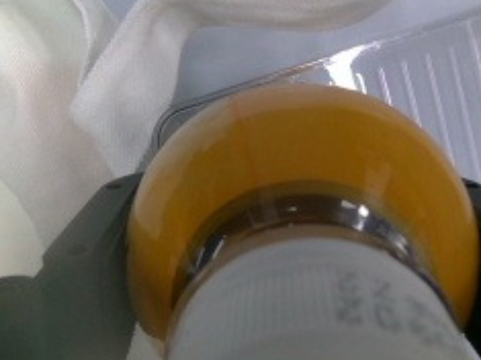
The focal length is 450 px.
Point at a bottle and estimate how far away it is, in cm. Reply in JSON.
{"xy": [303, 264], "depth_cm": 5.9}
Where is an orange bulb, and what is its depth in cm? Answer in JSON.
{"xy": [287, 140], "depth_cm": 7.4}
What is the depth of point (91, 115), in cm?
11.7
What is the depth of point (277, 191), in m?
0.07
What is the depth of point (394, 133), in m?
0.08
